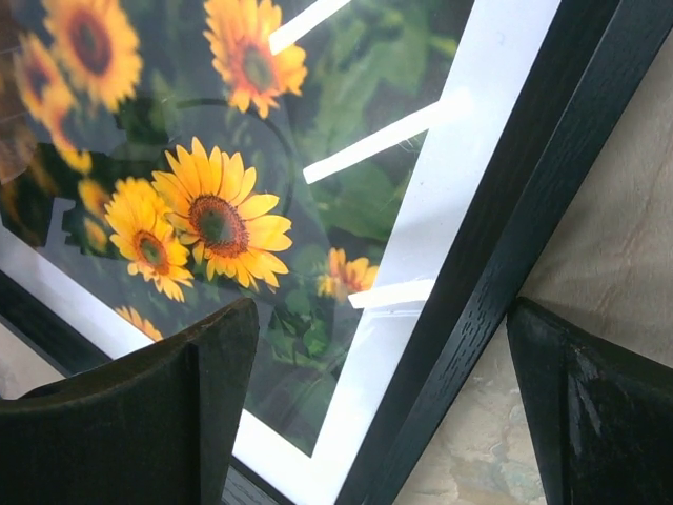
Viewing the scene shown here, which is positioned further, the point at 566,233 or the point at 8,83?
the point at 8,83

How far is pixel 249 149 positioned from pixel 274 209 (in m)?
0.024

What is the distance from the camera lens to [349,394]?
0.198 meters

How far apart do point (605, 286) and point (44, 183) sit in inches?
11.12

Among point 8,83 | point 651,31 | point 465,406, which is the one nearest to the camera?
point 651,31

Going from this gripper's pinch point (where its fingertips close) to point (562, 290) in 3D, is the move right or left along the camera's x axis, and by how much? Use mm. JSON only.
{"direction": "right", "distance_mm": 54}

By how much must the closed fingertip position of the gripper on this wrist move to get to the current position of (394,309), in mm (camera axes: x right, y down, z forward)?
(6, 3, 19)

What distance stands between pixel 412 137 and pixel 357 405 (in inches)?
4.67

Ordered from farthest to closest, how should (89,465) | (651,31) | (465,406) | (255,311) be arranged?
(465,406) > (255,311) > (651,31) > (89,465)

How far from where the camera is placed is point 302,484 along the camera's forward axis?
9.61 inches

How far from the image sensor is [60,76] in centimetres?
22.3

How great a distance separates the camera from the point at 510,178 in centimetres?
12.7

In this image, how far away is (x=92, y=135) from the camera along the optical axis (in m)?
0.226

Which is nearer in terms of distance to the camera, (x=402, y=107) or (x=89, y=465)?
(x=89, y=465)

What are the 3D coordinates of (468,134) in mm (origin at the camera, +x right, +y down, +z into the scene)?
(38, -34, 130)

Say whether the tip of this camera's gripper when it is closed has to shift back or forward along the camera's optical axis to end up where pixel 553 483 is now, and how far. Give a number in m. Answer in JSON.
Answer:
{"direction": "back", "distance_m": 0.043}

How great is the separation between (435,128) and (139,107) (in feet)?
0.431

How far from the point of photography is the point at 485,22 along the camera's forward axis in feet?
0.383

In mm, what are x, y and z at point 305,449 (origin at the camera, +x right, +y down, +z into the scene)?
(-15, 99, 231)

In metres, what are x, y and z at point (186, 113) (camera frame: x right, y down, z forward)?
(-0.057, -0.054, 0.185)

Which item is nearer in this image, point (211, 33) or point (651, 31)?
point (651, 31)

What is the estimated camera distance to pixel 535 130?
11.9 cm

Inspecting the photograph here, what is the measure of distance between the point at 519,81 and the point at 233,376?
11.1cm

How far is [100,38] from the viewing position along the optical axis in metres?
0.198

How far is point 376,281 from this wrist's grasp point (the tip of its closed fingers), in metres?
0.020

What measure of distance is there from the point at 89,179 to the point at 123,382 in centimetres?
19.0

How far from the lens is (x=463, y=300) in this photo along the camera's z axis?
15.0cm
